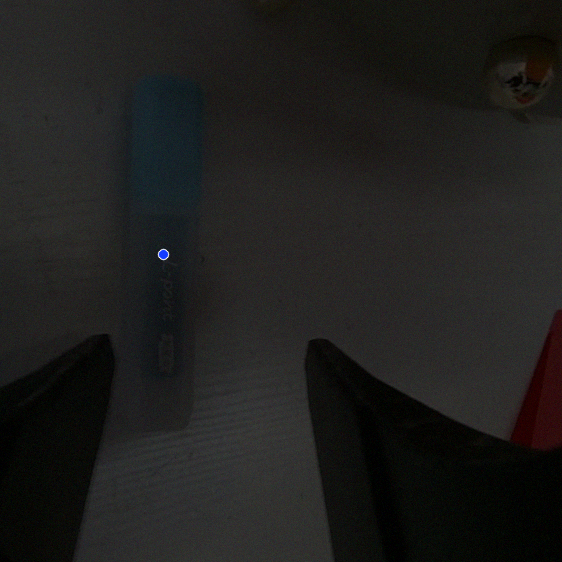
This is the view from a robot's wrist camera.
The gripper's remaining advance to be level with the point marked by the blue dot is 1.4 inches.
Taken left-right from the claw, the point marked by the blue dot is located 0.6 inches left.
